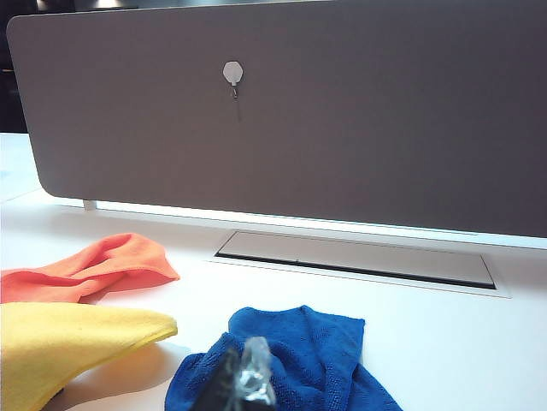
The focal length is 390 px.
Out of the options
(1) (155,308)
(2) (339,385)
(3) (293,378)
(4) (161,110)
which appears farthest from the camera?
(4) (161,110)

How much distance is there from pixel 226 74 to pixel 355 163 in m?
0.242

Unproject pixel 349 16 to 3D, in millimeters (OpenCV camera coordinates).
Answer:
(97, -254, 530)

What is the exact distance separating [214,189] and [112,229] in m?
0.185

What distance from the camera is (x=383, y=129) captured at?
0.571 metres

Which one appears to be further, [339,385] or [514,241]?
[514,241]

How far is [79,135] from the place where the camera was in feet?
2.297

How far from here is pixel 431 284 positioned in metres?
0.490

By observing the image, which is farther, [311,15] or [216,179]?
[216,179]

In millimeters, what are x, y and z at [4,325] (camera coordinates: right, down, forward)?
(-216, 96, 306)

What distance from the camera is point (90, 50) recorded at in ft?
2.093

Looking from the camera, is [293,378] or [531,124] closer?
[293,378]

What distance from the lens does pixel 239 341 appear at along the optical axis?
1.049 feet

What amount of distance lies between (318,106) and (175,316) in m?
0.354

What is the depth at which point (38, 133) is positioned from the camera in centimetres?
71.9

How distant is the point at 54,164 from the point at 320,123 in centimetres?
51.0

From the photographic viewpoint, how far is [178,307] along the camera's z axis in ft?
1.469

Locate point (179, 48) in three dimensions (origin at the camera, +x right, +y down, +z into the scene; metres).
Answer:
(-0.153, -0.240, 0.601)

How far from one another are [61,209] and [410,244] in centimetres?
65.0

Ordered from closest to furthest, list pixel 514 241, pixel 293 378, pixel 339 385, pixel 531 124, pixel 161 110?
pixel 339 385 < pixel 293 378 < pixel 531 124 < pixel 514 241 < pixel 161 110

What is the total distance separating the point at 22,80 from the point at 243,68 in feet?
1.346

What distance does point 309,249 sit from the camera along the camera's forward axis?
586mm

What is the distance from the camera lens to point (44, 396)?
0.298m
